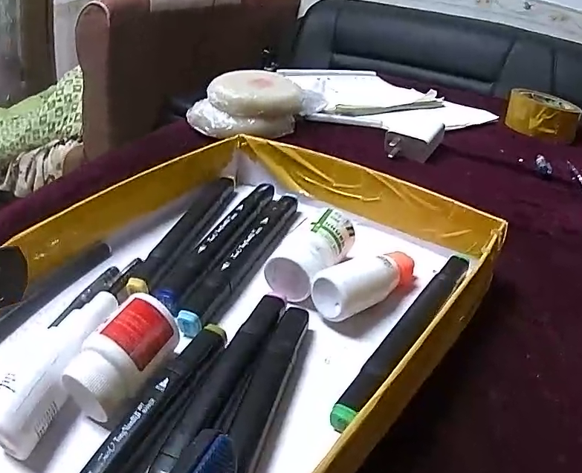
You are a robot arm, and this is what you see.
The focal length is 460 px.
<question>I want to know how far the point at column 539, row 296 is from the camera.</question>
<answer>26.2 centimeters.</answer>
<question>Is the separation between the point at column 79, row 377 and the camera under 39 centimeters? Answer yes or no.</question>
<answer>Yes.</answer>
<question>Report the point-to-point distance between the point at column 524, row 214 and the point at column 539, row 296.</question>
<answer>12.0 centimeters.</answer>
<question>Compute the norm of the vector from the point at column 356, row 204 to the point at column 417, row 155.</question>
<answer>15.1 centimeters.</answer>
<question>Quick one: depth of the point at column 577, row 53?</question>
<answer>125.3 centimeters.</answer>
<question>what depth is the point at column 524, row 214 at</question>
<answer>35.9 centimeters.</answer>
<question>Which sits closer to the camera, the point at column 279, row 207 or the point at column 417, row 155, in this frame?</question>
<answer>The point at column 279, row 207.</answer>
